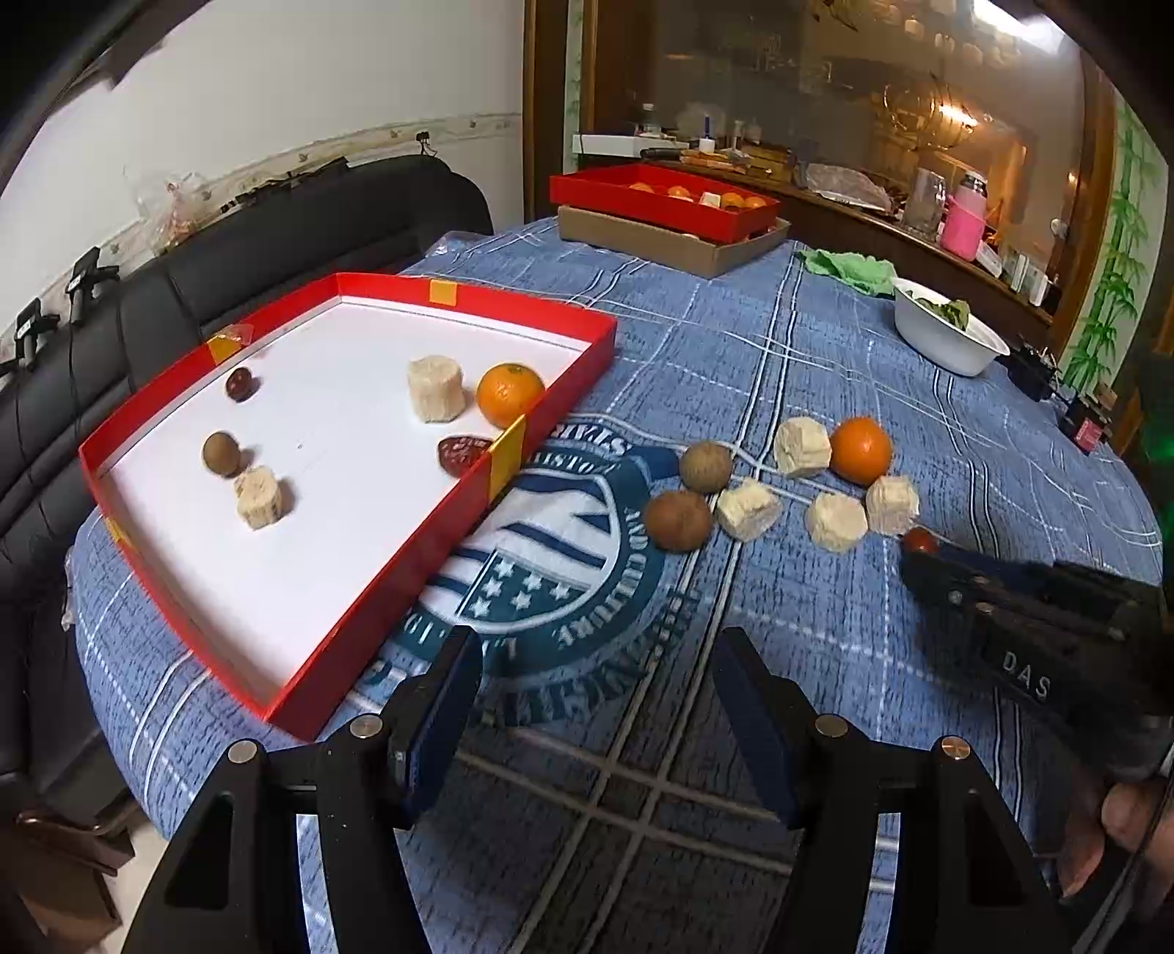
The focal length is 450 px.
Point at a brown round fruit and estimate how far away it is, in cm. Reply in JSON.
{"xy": [679, 521], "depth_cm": 16.1}
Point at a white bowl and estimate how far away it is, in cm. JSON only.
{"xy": [935, 336], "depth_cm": 30.6}
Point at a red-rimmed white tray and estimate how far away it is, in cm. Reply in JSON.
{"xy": [287, 607], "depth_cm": 13.9}
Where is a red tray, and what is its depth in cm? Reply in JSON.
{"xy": [601, 190], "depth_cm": 41.2}
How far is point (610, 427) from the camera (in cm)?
22.1
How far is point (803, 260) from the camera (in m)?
0.492
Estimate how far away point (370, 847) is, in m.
0.045
